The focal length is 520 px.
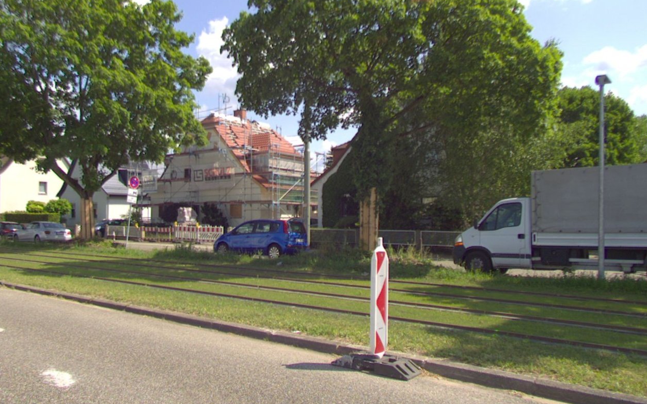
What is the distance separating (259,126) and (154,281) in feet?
116

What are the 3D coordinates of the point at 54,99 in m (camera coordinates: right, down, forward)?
(-16.88, -6.29, 30.41)

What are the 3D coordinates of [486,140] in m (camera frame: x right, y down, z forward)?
(6.31, -2.35, 21.54)

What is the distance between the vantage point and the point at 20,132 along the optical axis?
24704 mm

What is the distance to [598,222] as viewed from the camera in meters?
13.4

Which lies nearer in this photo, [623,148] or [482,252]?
[482,252]

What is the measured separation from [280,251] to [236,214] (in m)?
20.5

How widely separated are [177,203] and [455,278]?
32.4m

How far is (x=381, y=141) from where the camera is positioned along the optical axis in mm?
16930

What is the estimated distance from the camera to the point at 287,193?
3874cm

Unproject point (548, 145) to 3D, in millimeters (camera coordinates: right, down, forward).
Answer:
(8744, -2190, 21963)

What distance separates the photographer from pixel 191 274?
46.5ft

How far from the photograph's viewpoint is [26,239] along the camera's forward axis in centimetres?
2910

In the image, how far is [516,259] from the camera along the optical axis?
47.2 ft

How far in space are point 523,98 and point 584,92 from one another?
1241 inches

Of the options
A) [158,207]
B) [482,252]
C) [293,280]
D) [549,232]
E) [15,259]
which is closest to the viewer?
[293,280]

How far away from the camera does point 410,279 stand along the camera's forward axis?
13609 millimetres

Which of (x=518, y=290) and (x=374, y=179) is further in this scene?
(x=374, y=179)

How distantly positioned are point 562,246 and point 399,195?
41.5ft

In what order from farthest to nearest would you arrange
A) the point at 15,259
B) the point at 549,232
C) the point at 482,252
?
1. the point at 15,259
2. the point at 482,252
3. the point at 549,232

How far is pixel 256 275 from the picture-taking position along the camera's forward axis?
46.7 feet

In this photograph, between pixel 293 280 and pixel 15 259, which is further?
pixel 15 259

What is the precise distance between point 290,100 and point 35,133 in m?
14.1
